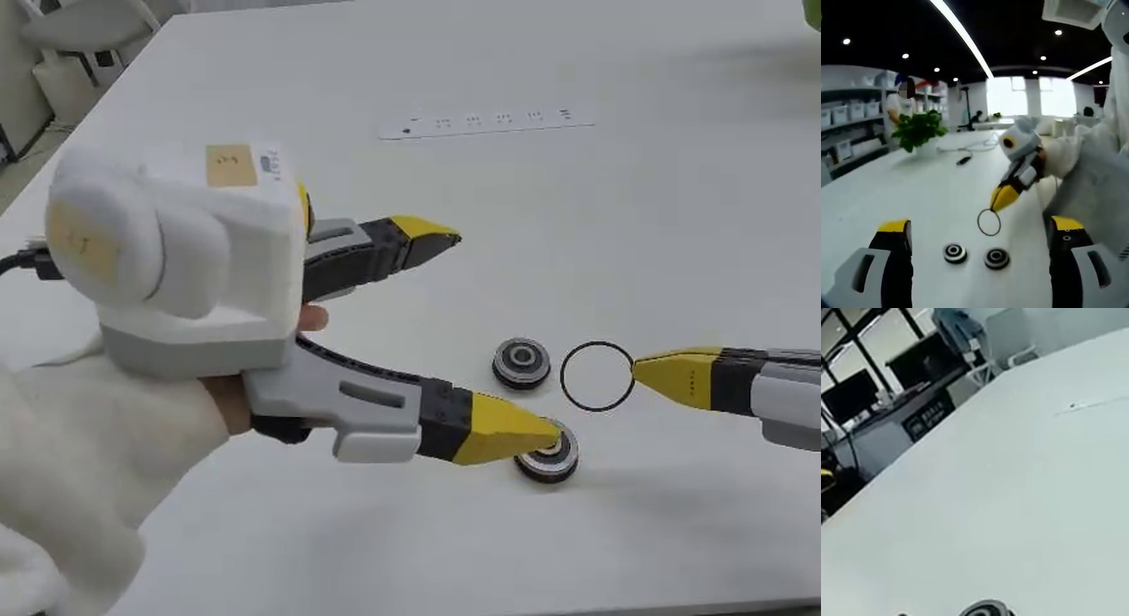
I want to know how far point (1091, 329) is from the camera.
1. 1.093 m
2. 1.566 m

1

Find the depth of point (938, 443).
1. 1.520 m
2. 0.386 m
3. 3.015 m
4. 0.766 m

4

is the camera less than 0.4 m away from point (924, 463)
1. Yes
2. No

2

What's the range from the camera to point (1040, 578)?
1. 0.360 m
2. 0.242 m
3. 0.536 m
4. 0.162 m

2

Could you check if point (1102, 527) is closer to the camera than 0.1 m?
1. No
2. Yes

1

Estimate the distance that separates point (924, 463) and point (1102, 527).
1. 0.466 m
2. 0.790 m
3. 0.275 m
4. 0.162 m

1

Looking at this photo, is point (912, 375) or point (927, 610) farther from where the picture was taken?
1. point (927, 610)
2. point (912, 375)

2

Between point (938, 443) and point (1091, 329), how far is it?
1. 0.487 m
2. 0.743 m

2

